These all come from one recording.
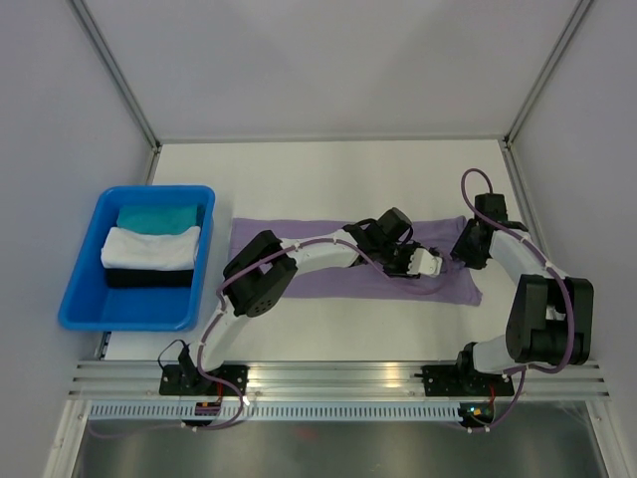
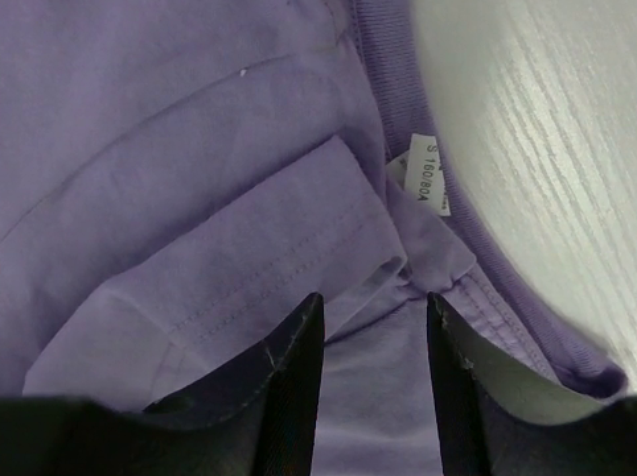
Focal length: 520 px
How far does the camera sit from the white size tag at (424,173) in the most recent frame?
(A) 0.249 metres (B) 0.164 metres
B
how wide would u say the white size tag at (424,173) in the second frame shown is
0.012 metres
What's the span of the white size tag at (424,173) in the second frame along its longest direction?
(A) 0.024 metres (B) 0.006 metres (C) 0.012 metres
A
